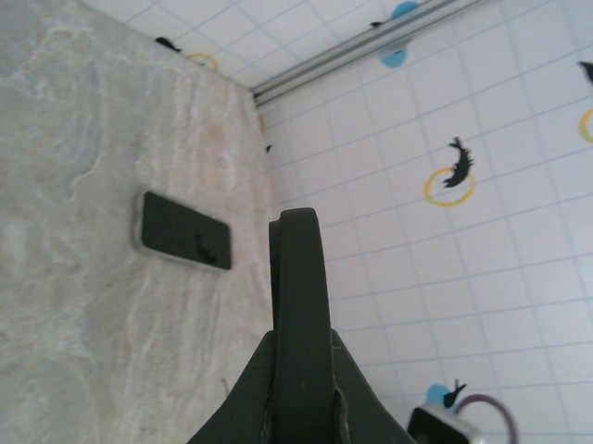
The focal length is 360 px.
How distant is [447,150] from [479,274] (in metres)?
0.218

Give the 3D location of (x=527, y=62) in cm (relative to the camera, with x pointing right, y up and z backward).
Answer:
(36.5, 25.4, -56.4)

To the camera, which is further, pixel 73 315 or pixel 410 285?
pixel 410 285

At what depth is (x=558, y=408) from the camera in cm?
57.4

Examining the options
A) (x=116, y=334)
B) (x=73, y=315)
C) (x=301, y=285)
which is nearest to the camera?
(x=301, y=285)

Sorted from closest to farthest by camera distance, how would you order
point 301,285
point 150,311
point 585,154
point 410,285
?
point 301,285
point 150,311
point 585,154
point 410,285

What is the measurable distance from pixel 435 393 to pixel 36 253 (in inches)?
25.70

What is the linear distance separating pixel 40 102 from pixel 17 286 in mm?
170

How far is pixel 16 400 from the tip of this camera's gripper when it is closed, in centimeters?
27.8

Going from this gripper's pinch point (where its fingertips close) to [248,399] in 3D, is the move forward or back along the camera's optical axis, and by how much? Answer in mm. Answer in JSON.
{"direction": "back", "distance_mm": 35}

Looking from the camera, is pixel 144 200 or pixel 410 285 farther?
pixel 410 285

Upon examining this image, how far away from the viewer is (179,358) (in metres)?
0.396

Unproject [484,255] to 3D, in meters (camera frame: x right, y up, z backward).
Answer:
(0.317, -0.054, -0.608)

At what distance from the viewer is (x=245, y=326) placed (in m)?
0.510

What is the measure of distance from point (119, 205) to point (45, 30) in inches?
7.24

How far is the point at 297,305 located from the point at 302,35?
627 millimetres

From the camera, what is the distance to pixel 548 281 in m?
0.570

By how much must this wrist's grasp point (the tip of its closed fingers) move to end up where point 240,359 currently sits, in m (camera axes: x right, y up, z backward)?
(-0.075, -0.148, -0.388)

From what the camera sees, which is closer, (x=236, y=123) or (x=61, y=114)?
(x=61, y=114)

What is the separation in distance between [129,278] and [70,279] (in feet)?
0.194

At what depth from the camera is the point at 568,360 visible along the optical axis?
1.852 ft

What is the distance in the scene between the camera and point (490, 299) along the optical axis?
0.607 meters

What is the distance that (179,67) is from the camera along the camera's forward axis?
52.6 cm

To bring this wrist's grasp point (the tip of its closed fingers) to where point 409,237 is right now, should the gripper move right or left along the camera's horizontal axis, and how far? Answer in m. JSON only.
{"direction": "right", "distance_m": 0.205}

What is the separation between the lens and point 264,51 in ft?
2.054

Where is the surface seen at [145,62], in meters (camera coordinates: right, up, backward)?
(-0.194, 0.209, -0.466)

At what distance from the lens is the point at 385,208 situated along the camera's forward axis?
2.210 feet
